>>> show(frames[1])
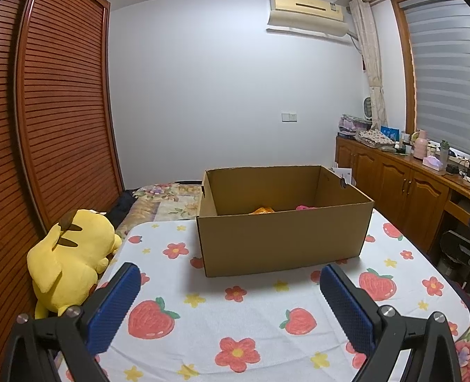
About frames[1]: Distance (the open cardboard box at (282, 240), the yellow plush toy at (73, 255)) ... 0.62 metres.
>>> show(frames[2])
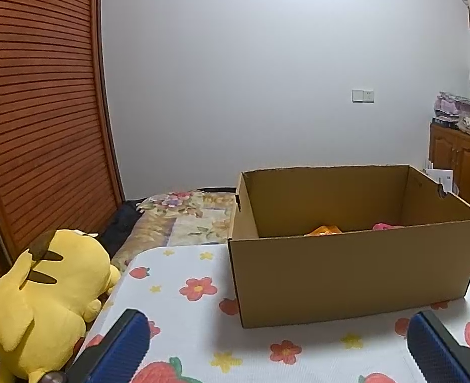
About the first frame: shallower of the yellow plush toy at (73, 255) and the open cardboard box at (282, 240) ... The open cardboard box.
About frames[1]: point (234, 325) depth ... 0.25 metres.
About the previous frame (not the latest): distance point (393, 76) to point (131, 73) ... 2.66 metres.
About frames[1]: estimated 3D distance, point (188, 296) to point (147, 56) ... 2.27 metres.
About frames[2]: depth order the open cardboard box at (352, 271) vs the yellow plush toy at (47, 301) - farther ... The yellow plush toy.
